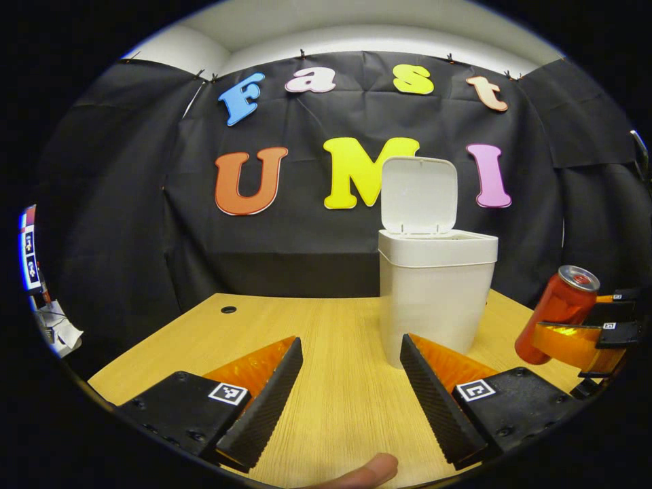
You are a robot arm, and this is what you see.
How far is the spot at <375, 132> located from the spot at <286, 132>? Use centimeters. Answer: That's roughly 31.6 centimeters.
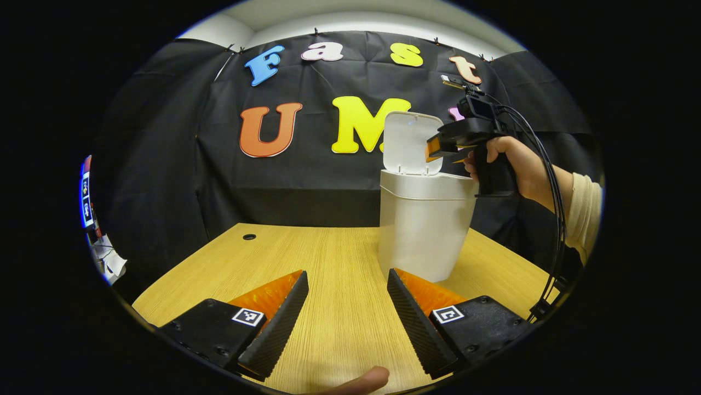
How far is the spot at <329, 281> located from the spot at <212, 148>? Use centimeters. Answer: That's roughly 77.5 centimeters.
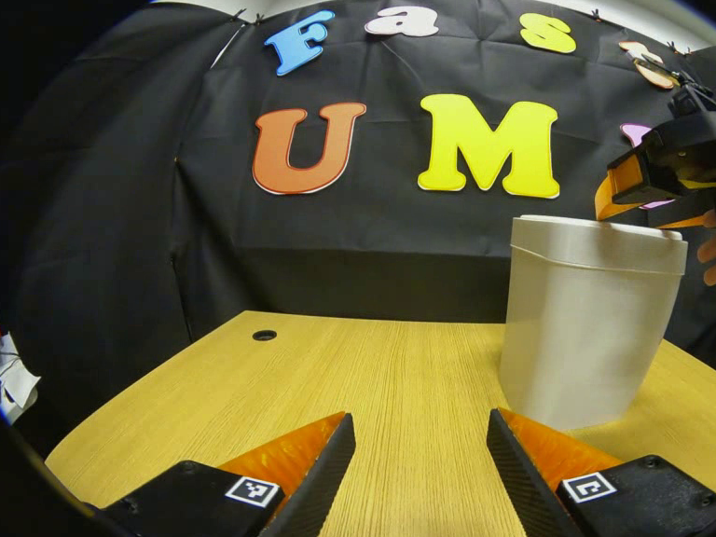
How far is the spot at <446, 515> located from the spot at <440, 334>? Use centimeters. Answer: That's roughly 43.1 centimeters.
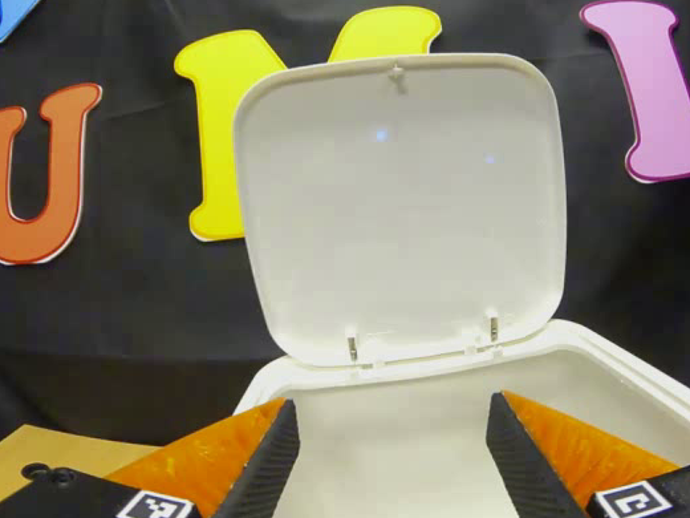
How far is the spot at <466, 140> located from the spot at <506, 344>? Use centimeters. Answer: That's roughly 13.5 centimeters.
